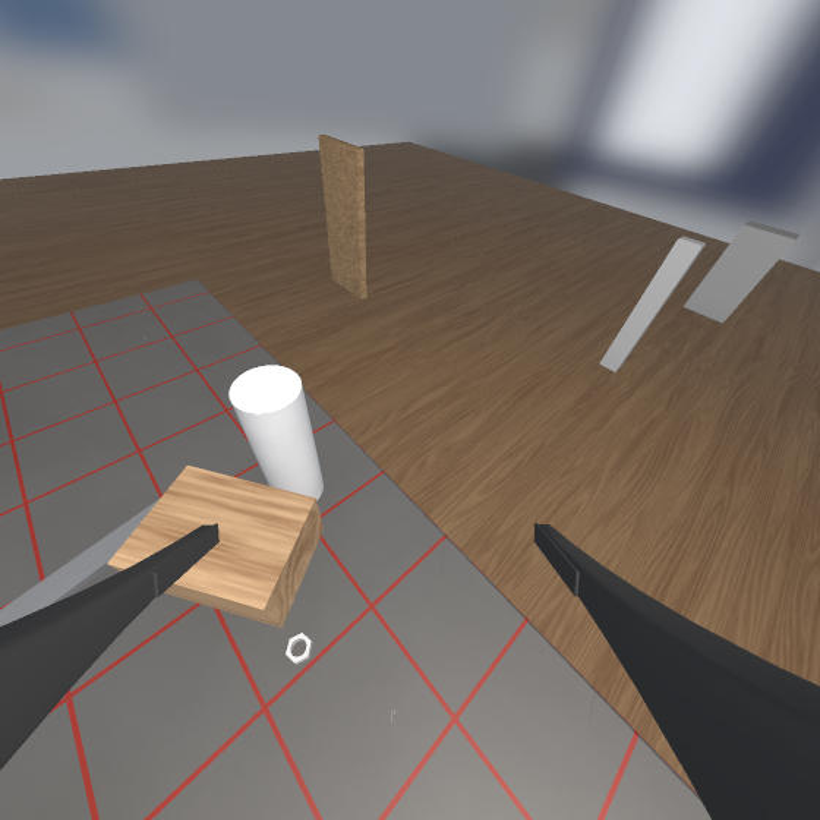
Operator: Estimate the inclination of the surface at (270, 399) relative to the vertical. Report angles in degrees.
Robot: 90
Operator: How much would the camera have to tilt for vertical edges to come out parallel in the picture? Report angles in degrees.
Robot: 47
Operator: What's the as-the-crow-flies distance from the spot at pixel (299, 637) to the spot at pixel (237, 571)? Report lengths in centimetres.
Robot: 4
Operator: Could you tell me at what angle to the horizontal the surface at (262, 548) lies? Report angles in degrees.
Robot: 0
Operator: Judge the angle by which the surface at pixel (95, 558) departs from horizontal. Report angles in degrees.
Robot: 1
